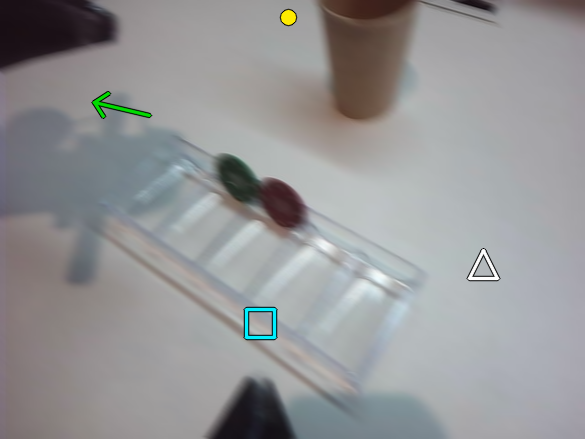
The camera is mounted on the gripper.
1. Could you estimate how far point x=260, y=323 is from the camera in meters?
About 0.257 meters from the camera.
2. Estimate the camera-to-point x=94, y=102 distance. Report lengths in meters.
Point x=94, y=102 sits about 0.391 meters away.
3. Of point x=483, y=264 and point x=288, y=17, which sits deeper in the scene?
Point x=288, y=17, it's more distant.
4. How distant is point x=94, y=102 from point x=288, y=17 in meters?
0.213 meters or so.
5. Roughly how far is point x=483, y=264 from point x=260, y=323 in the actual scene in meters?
My estimate is 0.146 meters.
